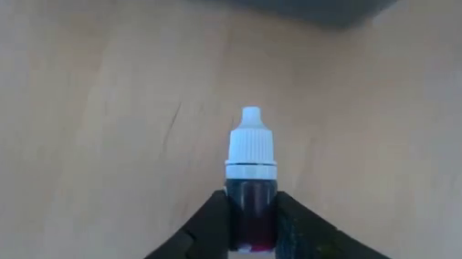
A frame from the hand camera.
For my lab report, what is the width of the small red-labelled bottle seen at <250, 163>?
1.7 centimetres
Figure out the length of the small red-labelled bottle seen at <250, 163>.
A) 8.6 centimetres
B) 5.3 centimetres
B) 5.3 centimetres
